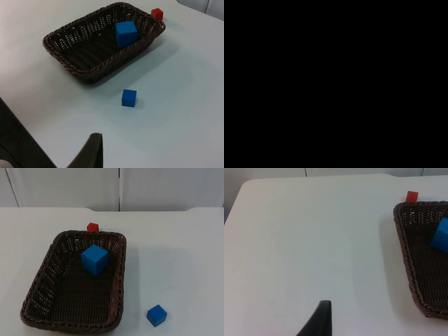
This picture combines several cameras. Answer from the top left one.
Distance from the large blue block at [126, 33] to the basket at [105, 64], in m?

0.125 meters.

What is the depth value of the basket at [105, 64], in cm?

48.0 centimeters.

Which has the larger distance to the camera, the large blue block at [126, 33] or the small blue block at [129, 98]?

The large blue block.

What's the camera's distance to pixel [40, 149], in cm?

43.4 centimeters.

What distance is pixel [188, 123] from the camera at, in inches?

17.5 inches.

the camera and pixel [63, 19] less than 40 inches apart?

Yes.

